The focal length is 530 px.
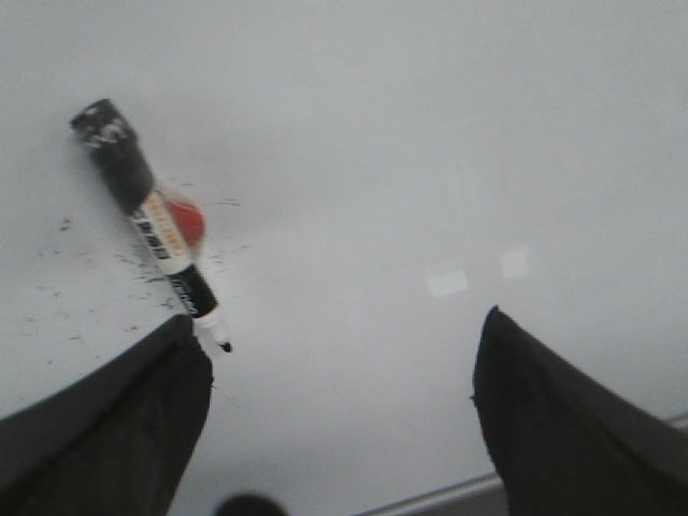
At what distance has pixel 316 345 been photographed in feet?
1.030

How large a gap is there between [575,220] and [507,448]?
0.236 meters

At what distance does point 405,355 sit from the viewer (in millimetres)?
331

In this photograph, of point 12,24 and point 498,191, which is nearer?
point 12,24

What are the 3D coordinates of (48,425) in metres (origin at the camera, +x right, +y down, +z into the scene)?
(-0.039, 0.025, 0.070)

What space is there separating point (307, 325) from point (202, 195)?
0.324 feet

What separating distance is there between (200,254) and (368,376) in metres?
0.134

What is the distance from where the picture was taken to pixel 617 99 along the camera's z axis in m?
0.278

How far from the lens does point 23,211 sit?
0.809ft

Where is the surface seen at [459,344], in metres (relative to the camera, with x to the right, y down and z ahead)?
(0.073, 0.070, 0.336)

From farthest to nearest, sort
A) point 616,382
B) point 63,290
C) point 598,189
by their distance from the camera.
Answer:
point 616,382
point 598,189
point 63,290

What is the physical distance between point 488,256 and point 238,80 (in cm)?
17.1

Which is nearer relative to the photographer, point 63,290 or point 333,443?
point 63,290

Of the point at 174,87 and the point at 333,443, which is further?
the point at 333,443

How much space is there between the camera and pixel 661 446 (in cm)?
6.8

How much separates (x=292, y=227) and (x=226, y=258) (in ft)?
0.127

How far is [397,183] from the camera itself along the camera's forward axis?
276 millimetres

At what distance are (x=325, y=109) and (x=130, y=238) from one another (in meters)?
0.115

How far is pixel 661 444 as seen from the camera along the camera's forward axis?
2.70 inches

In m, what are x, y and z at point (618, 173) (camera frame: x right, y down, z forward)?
(0.154, -0.034, 0.299)

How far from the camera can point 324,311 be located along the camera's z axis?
30.4 cm

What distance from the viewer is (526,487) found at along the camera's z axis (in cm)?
9.5

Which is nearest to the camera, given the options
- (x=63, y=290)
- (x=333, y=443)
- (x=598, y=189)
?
(x=63, y=290)
